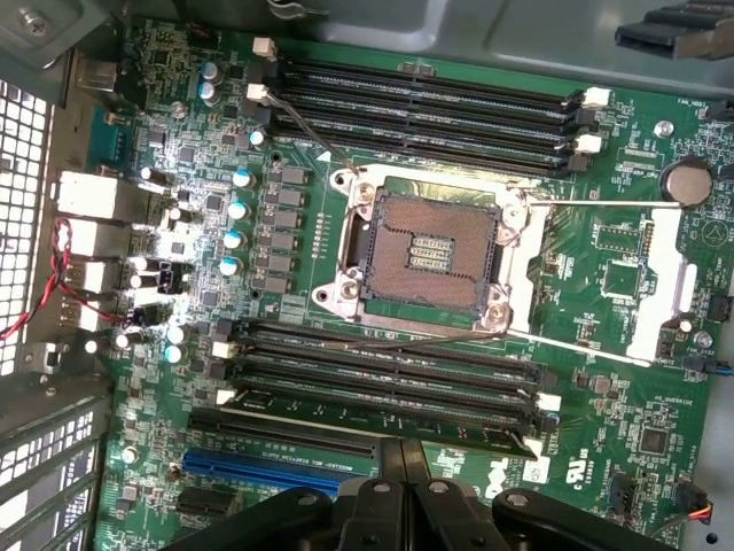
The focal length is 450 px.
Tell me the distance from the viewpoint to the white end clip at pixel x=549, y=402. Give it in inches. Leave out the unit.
7.9
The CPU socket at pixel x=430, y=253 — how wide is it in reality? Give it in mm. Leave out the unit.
59
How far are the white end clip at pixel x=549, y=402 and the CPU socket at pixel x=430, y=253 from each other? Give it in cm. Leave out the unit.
8.6
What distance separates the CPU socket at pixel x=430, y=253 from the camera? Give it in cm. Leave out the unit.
21.6
